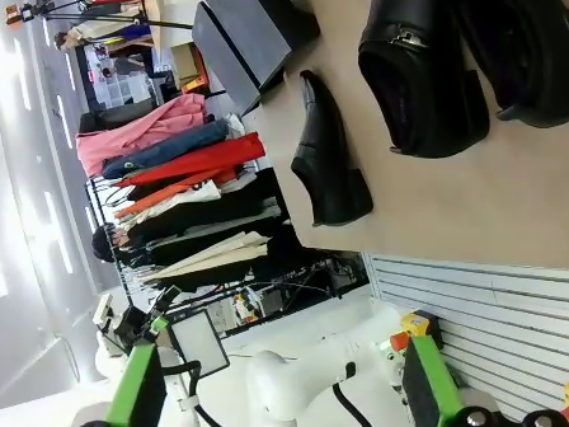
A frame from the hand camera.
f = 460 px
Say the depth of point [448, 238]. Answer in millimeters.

576

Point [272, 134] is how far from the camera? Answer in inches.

45.1

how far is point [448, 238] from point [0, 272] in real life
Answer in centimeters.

374.9

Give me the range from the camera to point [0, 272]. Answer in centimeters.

328.9

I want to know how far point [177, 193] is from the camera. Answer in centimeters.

217.5

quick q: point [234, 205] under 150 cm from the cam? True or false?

False

